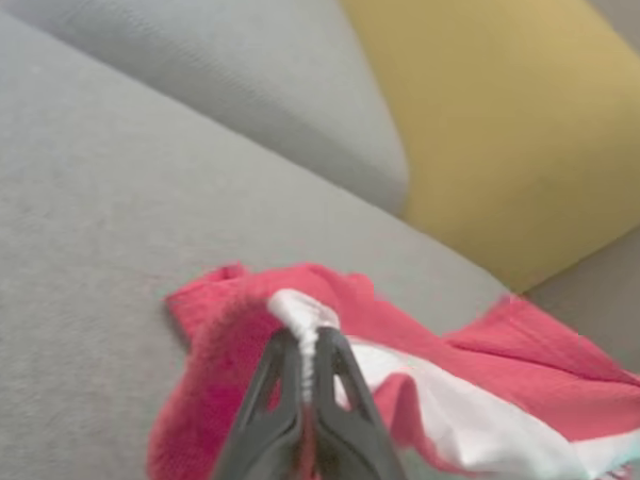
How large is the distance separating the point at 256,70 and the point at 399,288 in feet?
1.104

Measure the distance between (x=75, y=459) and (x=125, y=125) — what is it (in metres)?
0.221

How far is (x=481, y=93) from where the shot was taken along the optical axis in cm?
90.1

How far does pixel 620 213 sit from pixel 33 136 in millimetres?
881

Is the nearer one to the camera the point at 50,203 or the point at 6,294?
the point at 6,294

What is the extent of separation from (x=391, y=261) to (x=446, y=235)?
392mm

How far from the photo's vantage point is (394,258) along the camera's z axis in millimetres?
513

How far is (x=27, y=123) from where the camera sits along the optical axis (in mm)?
279

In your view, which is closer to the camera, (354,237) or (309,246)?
(309,246)

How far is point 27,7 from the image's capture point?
0.549 metres

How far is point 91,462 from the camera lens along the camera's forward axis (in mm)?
195

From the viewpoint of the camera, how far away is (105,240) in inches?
10.49

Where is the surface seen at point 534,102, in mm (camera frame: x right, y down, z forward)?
(325, -208, 824)

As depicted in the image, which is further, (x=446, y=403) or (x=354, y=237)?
(x=354, y=237)

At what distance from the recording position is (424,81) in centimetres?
100.4

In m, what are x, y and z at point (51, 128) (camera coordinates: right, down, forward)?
(-0.149, -0.062, 0.291)

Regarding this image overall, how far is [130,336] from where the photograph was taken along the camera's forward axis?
9.47 inches

